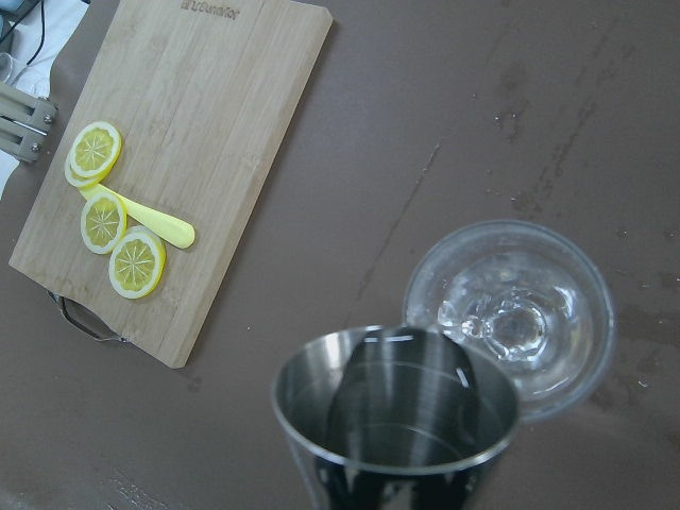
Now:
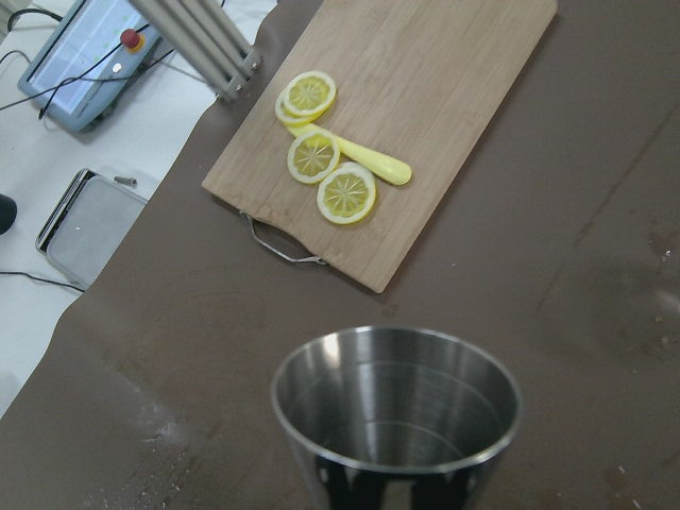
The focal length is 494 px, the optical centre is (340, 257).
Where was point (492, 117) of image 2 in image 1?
[278, 154]
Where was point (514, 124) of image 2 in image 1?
[299, 160]
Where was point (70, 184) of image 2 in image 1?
out of view
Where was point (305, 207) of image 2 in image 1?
[102, 281]
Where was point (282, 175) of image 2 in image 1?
[79, 246]
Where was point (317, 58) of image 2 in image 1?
[103, 105]
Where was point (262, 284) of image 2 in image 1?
[79, 364]
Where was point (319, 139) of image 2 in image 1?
[105, 203]
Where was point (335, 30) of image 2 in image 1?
[117, 69]
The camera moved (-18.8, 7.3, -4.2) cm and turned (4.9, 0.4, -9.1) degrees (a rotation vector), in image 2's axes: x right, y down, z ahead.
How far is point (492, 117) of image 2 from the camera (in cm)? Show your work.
Same point in image 1: (278, 154)
Lens distortion: small
With the camera's turn undone = (278, 154) rotated by (-4.9, -0.4, 9.1) degrees = (289, 189)
Disparity in x = 289 − 492 = -203 px
Pixels from centre = 289 − 340 = -51 px
Depth = (focal length × move right − pixels from centre × move ahead) / disparity = (494 × (-18.8) − (-51) × (-4.2)) / (-203) = (-9287.2 − 214.2) / (-203) = -9501.4 / (-203) = 46.8 cm
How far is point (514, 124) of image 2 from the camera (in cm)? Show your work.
Same point in image 1: (299, 160)
Lens distortion: small
With the camera's turn undone = (299, 160) rotated by (-4.9, -0.4, 9.1) degrees = (308, 198)
Disparity in x = 308 − 514 = -206 px
Pixels from centre = 308 − 340 = -32 px
Depth = (focal length × move right − pixels from centre × move ahead) / disparity = (494 × (-18.8) − (-32) × (-4.2)) / (-206) = (-9287.2 − 134.4) / (-206) = -9421.6 / (-206) = 45.7 cm
